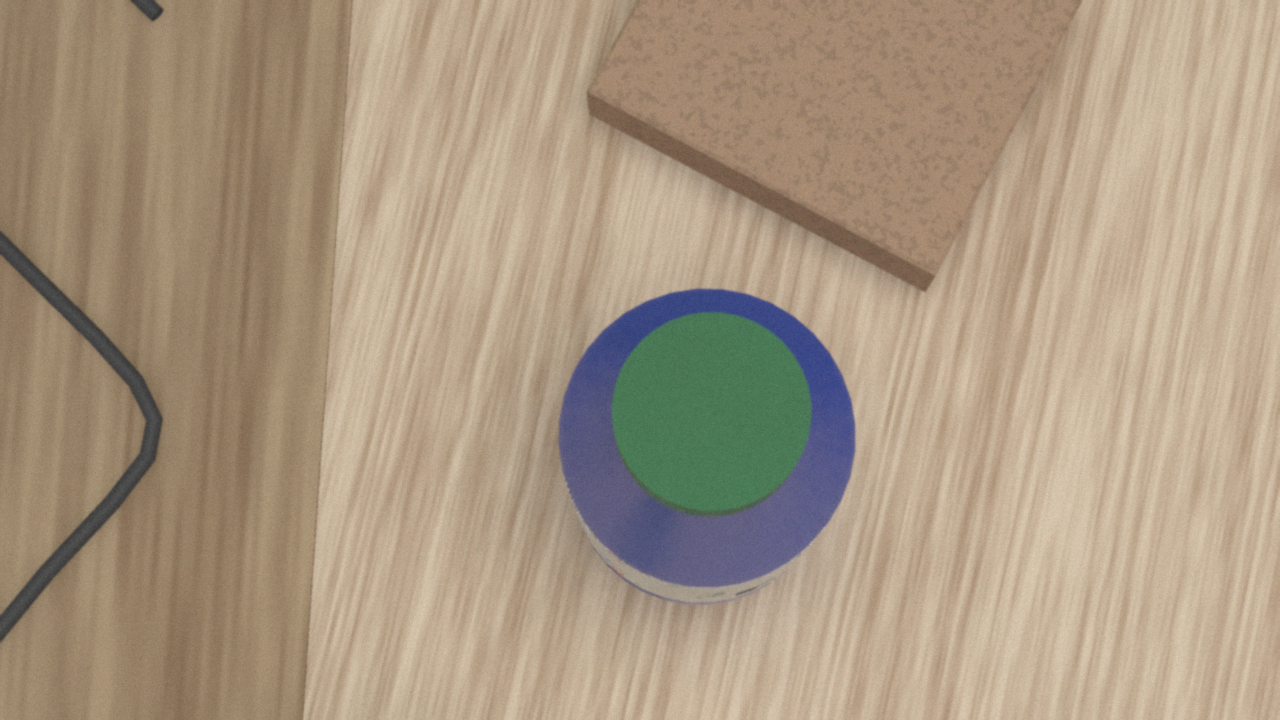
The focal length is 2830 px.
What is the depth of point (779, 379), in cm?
42.6
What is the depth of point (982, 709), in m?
0.539
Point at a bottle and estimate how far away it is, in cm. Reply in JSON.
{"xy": [705, 444], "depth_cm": 42.4}
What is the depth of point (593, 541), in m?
0.502
